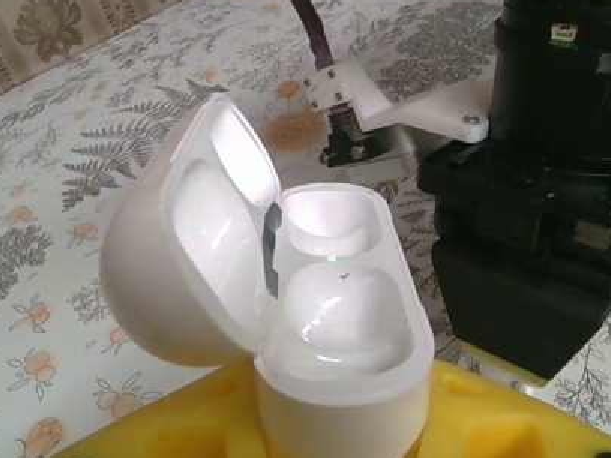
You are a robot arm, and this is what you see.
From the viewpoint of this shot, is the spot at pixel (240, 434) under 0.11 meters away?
yes
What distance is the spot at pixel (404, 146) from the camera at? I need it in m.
0.218 meters
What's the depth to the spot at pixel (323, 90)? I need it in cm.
22.9 centimeters
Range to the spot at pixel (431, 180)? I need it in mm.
182 millimeters
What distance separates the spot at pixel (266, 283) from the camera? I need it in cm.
7.4 centimeters
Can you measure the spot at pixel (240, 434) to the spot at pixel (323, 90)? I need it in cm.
17.8 centimeters
